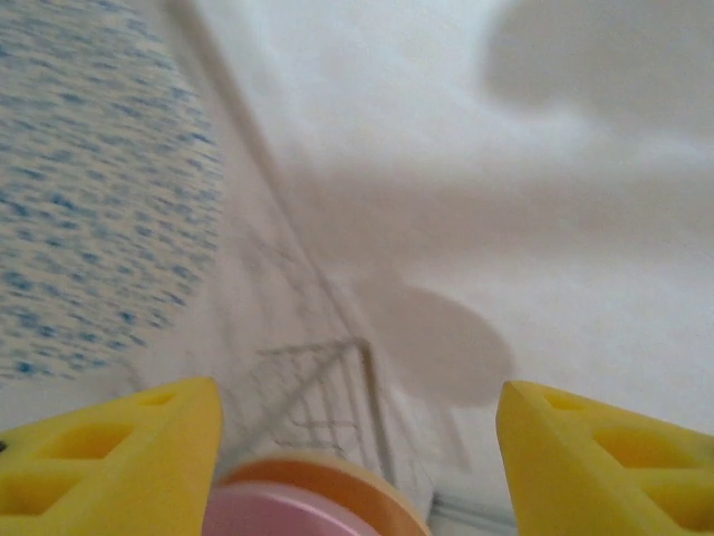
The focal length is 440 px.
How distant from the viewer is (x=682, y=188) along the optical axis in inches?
11.83

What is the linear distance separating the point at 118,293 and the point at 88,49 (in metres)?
0.161

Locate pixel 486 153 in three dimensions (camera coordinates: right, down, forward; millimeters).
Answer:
(103, -88, 341)

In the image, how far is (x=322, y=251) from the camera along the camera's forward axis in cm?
50.5

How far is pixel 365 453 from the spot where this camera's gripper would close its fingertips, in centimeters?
59.8

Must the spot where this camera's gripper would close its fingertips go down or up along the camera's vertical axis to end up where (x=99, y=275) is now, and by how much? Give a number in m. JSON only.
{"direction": "up", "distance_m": 0.024}

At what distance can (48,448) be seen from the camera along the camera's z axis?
0.065m

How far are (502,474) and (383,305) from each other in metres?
0.418

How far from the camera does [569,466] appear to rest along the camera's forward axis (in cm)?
6.5

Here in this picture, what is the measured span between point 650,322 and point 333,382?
35.8 cm

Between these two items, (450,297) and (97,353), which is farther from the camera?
(450,297)

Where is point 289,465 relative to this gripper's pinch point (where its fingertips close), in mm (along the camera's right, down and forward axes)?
(-48, 113, 216)

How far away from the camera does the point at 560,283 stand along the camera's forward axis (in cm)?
39.9

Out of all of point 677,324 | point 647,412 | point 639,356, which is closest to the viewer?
point 677,324

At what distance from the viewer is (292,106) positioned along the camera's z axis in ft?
1.253

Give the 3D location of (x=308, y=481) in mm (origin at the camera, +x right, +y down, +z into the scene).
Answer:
(-33, 150, 303)

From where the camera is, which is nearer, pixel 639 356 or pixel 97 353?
pixel 97 353

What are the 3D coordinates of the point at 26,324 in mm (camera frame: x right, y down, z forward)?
(-192, 34, 251)

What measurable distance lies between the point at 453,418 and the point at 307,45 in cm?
54.5

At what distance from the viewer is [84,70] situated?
27.9 centimetres

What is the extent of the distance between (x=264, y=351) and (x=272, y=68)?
0.883 feet

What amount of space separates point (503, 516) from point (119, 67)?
946 millimetres

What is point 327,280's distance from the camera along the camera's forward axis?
1.770 feet

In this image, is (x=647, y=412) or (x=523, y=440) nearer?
(x=523, y=440)

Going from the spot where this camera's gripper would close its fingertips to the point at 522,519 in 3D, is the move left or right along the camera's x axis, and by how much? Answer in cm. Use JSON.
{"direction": "right", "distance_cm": 3.1}

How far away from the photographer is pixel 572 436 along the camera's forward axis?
0.068 m

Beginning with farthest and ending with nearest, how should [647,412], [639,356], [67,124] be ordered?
[647,412] → [639,356] → [67,124]
